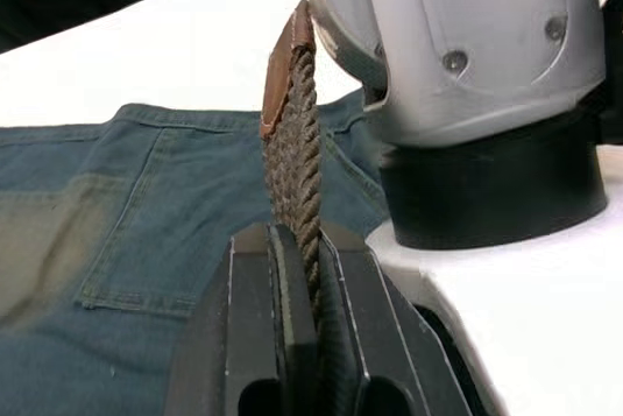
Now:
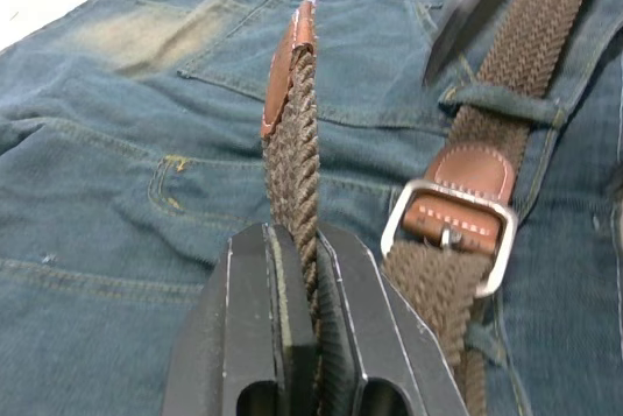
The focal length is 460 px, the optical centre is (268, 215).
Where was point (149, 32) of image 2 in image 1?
[12, 244]
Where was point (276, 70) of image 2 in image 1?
moved
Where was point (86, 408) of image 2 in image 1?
out of view
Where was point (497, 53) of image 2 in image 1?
hidden
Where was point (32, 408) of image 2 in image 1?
out of view
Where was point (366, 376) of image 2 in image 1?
on the gripper
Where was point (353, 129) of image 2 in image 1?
hidden
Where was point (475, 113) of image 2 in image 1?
hidden
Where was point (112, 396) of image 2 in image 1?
out of view
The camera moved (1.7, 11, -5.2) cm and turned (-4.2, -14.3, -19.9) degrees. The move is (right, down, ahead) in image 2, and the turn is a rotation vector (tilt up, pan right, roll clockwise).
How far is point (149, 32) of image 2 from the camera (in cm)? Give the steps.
In image 1: (12, 244)
Lens distortion: small
With the camera's turn undone = (12, 244) rotated by (4.2, 14.3, 19.9) degrees = (154, 148)
Disparity in y = 148 - 32 = 116 px
Pixels from centre = 148 - 215 = -67 px
Depth = (focal length · move down - pixels from centre · move ahead) / disparity = (460 · 11 - (-67) · (-5.2)) / 116 = (5060 - 348.4) / 116 = 4711.6 / 116 = 40.6 cm
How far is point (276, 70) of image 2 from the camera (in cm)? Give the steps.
In image 1: it moved, so can't triangulate
Depth by eye ≈ 11.8 cm
